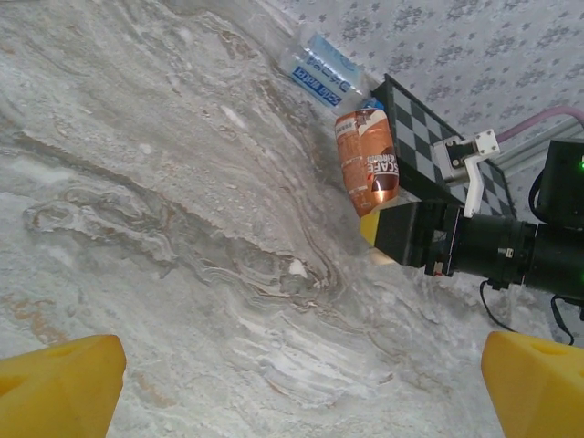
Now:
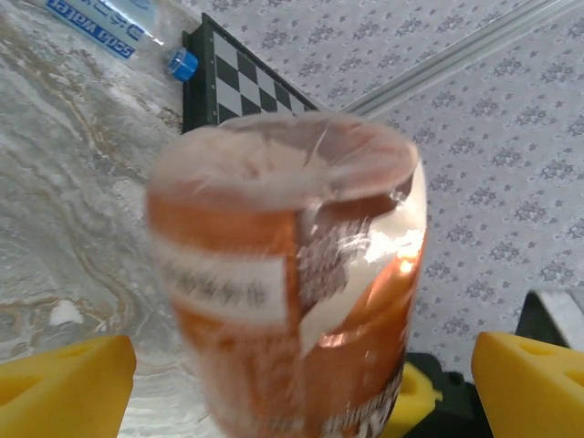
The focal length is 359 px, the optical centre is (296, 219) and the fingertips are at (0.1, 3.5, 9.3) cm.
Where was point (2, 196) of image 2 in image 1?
[267, 186]
